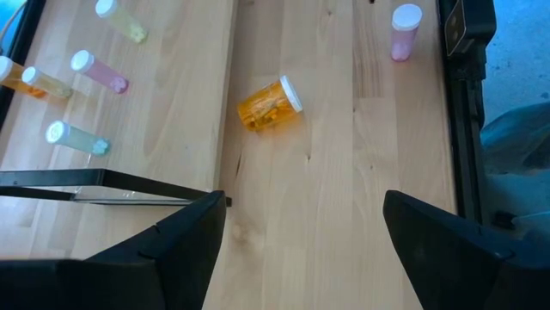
Query: If the yellowish pill bottle at (x=271, y=106) and the pink bottle at (x=87, y=65) traded places in a tray, with the pink bottle at (x=87, y=65) moving to where the yellowish pill bottle at (x=271, y=106) is, which way in the image would the pink bottle at (x=87, y=65) move, left or right?
Result: right
Query: Turning the picture 90 degrees clockwise into portrait, which half would hold the pink bottle at (x=87, y=65), the top or bottom?
Result: top
